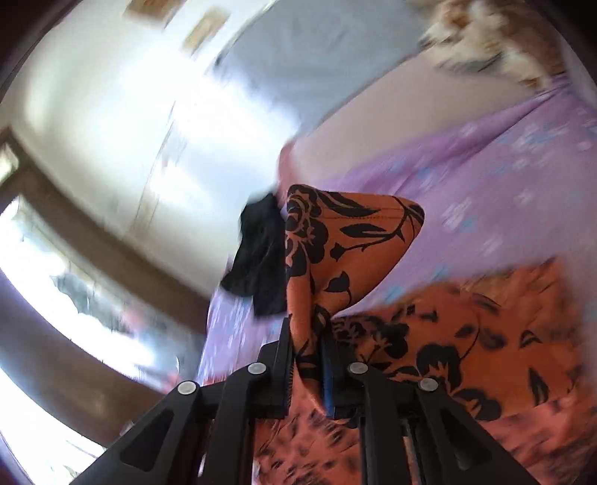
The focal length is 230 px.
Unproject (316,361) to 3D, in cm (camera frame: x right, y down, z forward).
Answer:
(0.6, 4.3, 9.4)

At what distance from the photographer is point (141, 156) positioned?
723 millimetres

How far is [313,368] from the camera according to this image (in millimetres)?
92

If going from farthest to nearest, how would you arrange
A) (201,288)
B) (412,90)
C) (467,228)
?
(201,288), (412,90), (467,228)

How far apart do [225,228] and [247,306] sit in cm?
48.8

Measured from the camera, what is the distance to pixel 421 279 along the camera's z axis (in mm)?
302

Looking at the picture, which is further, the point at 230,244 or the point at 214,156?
the point at 230,244

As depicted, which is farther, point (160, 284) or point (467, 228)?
point (160, 284)

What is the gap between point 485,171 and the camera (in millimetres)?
286

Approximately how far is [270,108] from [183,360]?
3.757 ft

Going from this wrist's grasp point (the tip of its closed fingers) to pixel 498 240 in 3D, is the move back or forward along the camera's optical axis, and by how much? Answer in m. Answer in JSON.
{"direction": "forward", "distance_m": 0.099}

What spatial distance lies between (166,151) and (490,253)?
1026 mm

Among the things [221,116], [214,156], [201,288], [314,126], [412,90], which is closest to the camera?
[412,90]

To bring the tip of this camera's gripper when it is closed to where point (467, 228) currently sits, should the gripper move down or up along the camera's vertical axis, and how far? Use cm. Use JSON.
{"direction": "up", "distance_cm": 8.9}

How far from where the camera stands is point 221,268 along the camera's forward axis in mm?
1180

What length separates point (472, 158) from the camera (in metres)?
0.313

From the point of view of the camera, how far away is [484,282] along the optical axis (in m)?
0.213

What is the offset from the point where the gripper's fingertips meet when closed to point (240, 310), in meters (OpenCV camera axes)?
(-0.180, 0.101, 0.509)

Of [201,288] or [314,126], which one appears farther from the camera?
[201,288]

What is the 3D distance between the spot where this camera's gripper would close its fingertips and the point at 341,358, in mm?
46

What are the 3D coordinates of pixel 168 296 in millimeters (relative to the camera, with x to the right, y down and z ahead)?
(-700, 174, 1039)

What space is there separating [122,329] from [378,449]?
115.0 centimetres

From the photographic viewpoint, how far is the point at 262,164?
75.9 cm

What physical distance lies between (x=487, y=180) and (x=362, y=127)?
0.922ft

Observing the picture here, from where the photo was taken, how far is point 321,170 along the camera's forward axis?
0.481 metres

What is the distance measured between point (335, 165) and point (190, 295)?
1045 mm

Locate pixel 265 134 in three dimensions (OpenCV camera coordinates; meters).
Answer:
(-0.125, -0.434, 0.677)
